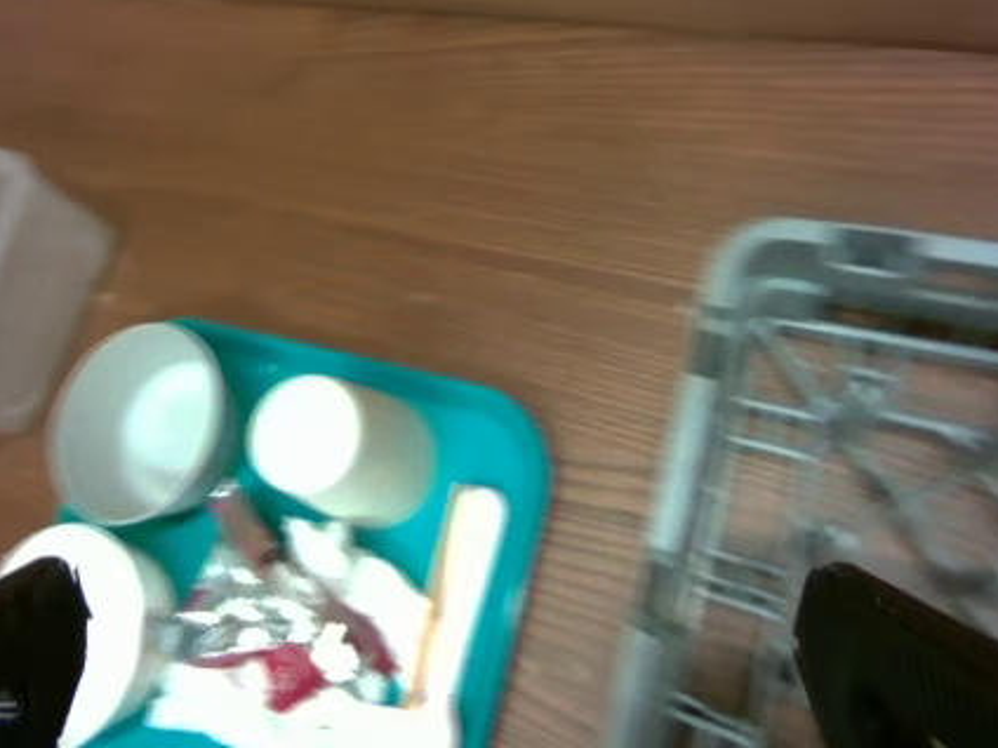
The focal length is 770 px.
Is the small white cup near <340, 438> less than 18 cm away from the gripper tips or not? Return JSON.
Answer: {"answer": false}
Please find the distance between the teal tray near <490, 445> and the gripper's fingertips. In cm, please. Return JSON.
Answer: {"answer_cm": 32.0}
